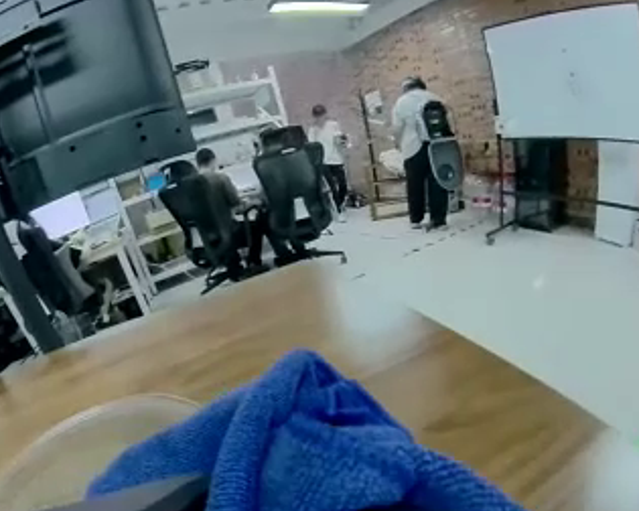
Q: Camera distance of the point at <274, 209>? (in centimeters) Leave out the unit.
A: 228.0
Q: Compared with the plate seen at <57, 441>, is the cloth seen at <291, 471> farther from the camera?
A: Nope
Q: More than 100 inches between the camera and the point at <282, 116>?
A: Yep
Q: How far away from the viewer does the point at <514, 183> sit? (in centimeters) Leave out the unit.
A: 272.0
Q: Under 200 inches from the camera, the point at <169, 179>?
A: Yep
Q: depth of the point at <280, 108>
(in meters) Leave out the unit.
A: 3.388
